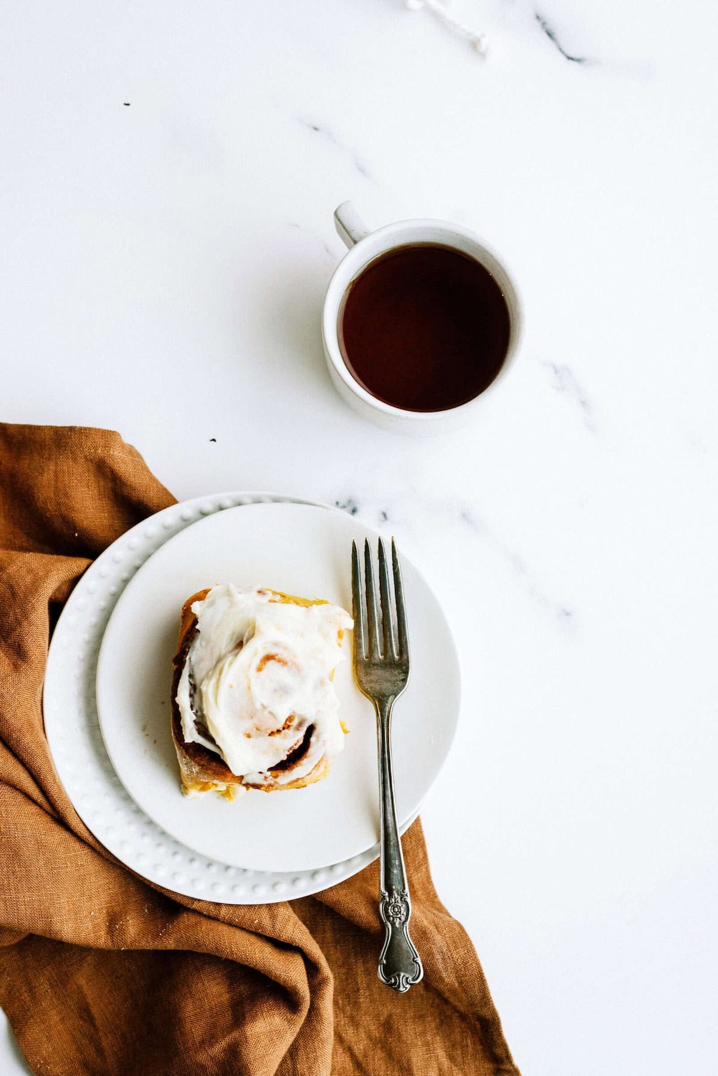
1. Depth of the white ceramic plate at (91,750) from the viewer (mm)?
It's about 579 mm away.
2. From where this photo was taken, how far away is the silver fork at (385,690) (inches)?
22.6 in.
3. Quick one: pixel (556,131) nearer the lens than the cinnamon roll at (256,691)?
No
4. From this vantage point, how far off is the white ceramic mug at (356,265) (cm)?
Estimated at 57.8 cm.
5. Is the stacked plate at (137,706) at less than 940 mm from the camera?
Yes
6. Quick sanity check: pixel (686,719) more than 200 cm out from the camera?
No
